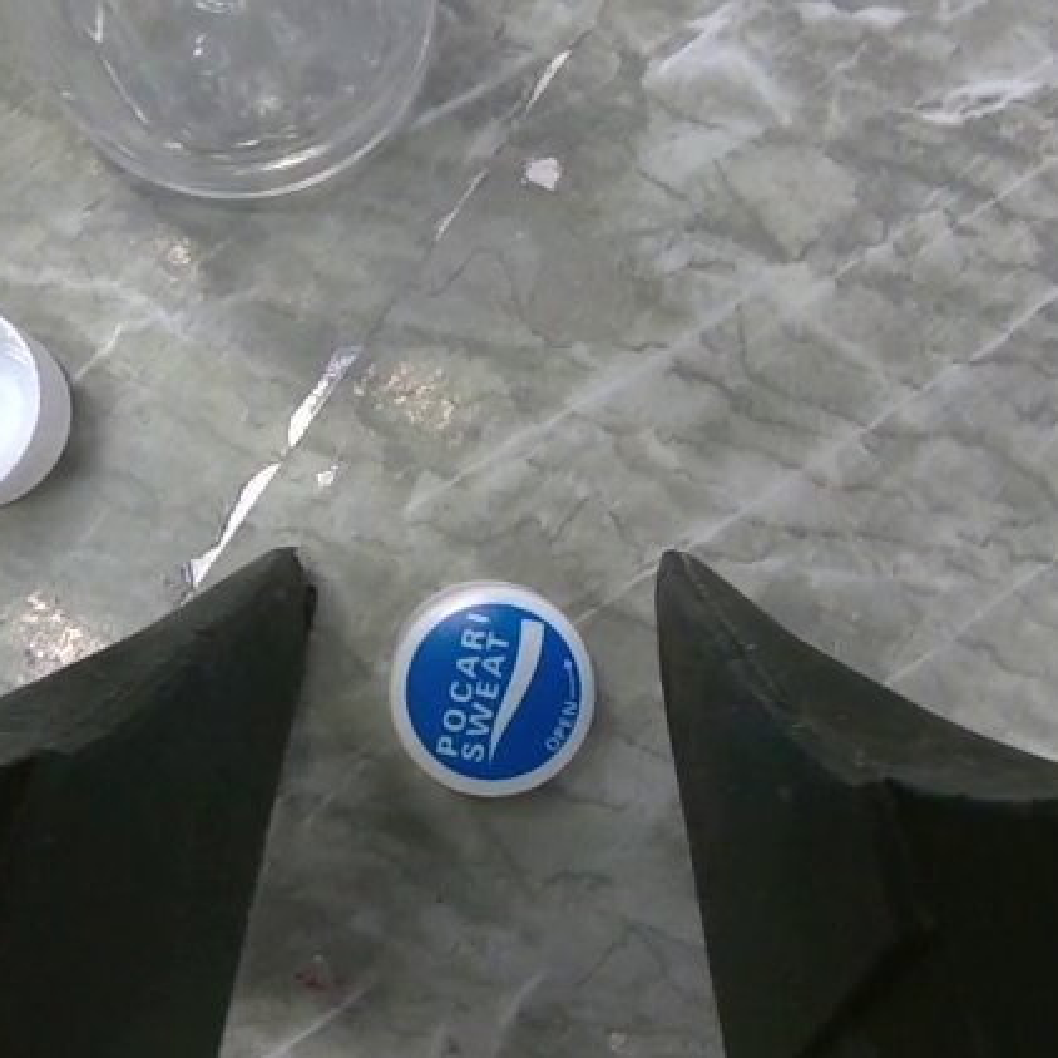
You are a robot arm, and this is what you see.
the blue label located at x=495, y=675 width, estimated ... 1in.
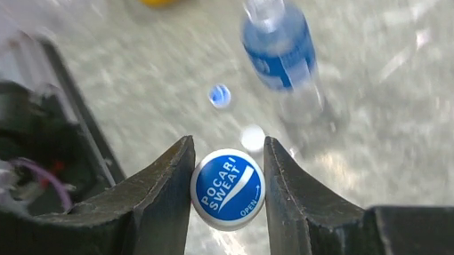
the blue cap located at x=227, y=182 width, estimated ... 1in.
